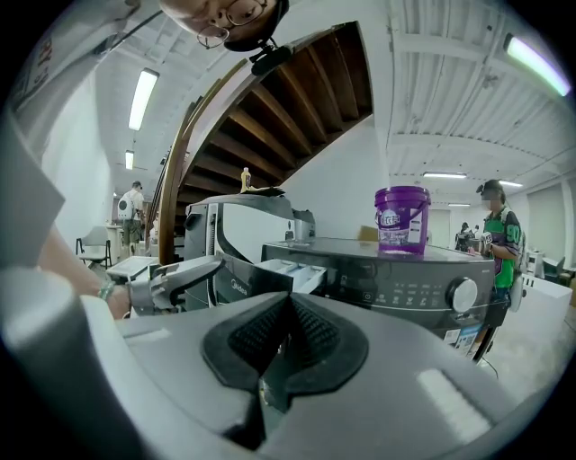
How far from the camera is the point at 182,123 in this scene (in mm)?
1063

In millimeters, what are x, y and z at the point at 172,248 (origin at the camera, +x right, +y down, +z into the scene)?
(-1225, 239, 1143)

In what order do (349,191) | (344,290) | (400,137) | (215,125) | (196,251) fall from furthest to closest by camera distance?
(400,137) > (349,191) > (215,125) > (196,251) > (344,290)

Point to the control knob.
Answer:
[463, 294]

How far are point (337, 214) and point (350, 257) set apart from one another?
148.3 cm

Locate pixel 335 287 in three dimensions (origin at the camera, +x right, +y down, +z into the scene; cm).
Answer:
(9.4, 12.9, 26.3)

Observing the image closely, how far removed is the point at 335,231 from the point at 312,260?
1.451 metres

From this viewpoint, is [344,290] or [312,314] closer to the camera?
[312,314]

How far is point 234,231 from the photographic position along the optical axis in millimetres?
626

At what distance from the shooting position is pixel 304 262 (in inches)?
12.18

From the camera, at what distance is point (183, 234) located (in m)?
1.454

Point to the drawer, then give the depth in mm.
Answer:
[292, 269], 321 mm

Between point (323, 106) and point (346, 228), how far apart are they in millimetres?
1455

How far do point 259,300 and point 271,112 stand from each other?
1.434 meters

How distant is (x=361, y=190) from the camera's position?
5.023 ft

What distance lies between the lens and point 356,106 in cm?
125.1

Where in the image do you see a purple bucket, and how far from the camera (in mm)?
(401, 219), 290 mm

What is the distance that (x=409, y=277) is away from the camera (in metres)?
0.193

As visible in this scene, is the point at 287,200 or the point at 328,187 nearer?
the point at 287,200

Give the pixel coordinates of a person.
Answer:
(498, 238)

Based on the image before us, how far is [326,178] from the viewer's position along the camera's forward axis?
1719 mm
